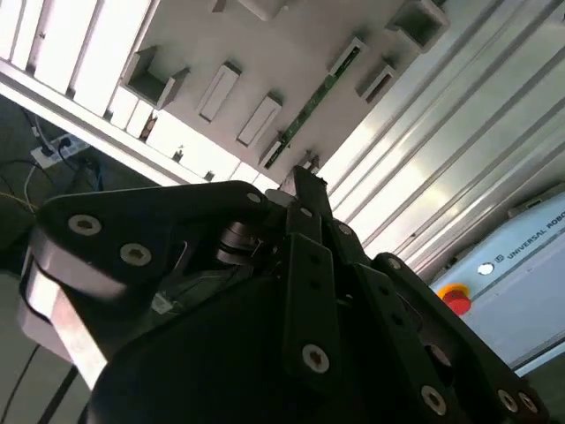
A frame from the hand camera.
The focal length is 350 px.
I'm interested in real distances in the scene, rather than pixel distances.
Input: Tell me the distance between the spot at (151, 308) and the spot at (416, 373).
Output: 2.2 inches
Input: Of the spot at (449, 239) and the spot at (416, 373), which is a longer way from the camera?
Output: The spot at (449, 239) lies farther out.
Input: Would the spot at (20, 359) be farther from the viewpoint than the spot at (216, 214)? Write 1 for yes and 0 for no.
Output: 1
